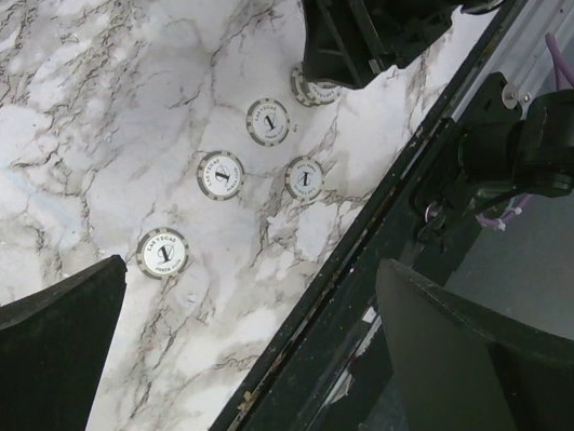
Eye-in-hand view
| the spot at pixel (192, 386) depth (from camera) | 34.5 cm. |
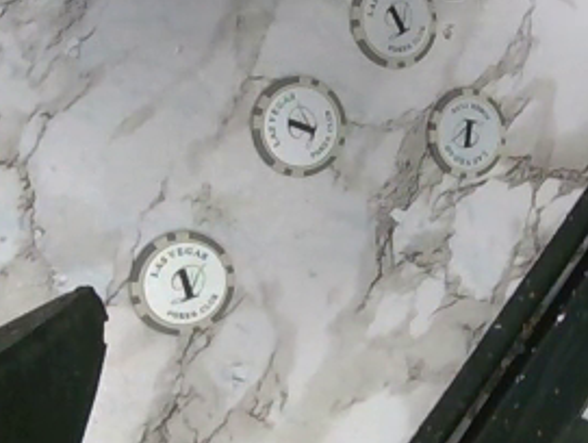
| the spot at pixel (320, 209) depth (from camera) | 35.3 cm. |
